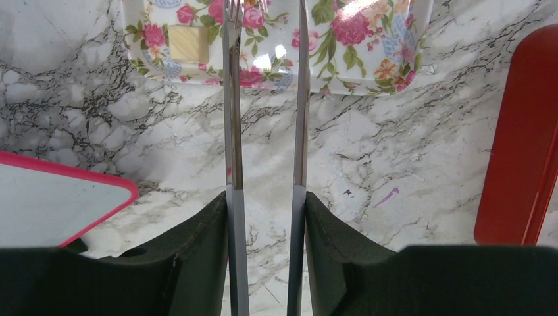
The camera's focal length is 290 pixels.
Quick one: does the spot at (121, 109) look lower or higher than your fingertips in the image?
Higher
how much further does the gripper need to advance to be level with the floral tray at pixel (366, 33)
Around 11.7 cm
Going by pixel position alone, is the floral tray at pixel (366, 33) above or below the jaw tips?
Above
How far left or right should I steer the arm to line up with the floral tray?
Right: 6.9 cm
